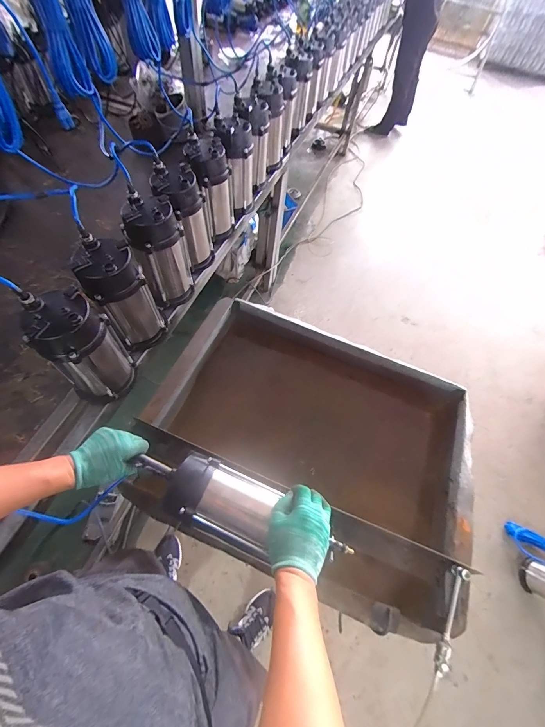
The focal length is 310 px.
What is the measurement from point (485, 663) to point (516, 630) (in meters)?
0.170

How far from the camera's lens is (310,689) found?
1.025 ft

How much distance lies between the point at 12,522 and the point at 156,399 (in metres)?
0.332

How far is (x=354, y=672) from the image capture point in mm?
1085

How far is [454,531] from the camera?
0.641 meters

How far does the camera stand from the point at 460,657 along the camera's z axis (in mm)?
1143

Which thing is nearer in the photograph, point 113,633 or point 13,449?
point 113,633

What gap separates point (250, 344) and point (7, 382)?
0.611 m

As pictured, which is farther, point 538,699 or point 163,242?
point 538,699

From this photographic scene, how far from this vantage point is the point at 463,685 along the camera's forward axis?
1.087m

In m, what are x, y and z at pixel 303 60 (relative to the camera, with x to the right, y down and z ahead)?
(0.111, -1.082, 1.099)

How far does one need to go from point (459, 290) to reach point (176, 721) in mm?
2386

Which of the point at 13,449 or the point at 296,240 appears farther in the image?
the point at 296,240

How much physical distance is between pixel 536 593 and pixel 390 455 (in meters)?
1.020

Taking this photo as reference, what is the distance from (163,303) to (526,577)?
1.698 metres

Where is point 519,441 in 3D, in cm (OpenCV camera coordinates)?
(123.8, 39.0, 154.3)

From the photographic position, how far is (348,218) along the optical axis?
7.462ft

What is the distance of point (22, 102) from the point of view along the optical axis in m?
1.118

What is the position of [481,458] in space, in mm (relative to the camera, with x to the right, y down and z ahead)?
(1044, 476, 1537)

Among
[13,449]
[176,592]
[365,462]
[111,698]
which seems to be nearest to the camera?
[111,698]

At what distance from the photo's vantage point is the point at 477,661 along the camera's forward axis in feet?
3.721

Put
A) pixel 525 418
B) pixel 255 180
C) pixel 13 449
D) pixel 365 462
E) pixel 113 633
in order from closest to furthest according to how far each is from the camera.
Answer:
pixel 113 633 < pixel 13 449 < pixel 365 462 < pixel 255 180 < pixel 525 418

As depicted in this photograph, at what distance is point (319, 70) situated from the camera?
1.273 meters
